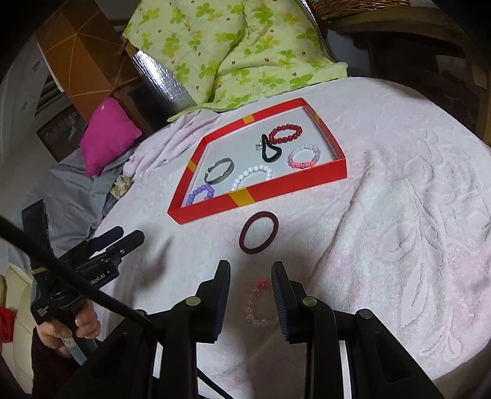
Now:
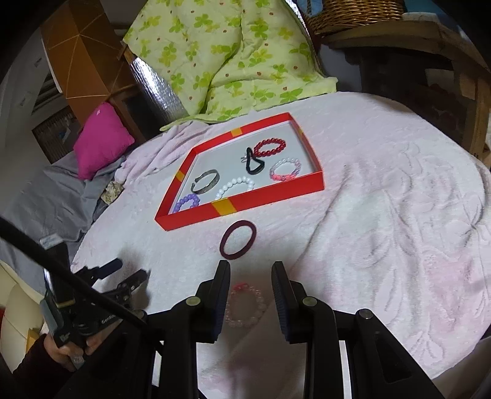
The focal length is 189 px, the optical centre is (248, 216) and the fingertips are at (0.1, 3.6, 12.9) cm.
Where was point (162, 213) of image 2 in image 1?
[175, 205]
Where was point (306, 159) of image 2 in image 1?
[325, 146]
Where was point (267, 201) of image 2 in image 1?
[287, 190]
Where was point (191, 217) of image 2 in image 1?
[206, 209]
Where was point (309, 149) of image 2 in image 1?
[328, 135]
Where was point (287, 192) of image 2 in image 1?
[308, 181]
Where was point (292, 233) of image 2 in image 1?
[317, 225]
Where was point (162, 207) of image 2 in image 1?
[175, 200]
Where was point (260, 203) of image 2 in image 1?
[280, 192]
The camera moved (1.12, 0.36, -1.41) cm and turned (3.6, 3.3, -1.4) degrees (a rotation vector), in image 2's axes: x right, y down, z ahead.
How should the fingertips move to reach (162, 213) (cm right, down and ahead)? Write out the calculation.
Match in image 1: (175, 205)
Lens distortion: small
Corrected for the turn = (175, 205) rotated by (-3.6, -3.3, 1.4) degrees = (163, 215)
Disparity in y = 215 - 213 = 2 px, too small to triangulate
Depth by eye ≈ 30.6 cm
Right of the camera ≈ -15.1 cm
Down from the camera ≈ -0.6 cm
Offset = (right, down, depth) - fingertips = (-15.1, -0.6, 30.6) - (0.1, 3.6, 12.9) = (-15.2, -4.2, 17.7) cm
Between the fingers? no
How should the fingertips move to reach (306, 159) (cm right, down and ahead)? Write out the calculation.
Match in image 1: (325, 146)
Lens distortion: too large to triangulate
Depth by eye ≈ 28.3 cm
Right of the camera ≈ 9.2 cm
Down from the camera ≈ -9.1 cm
Offset = (right, down, depth) - fingertips = (9.2, -9.1, 28.3) - (0.1, 3.6, 12.9) = (9.1, -12.7, 15.4) cm
Between the fingers? no
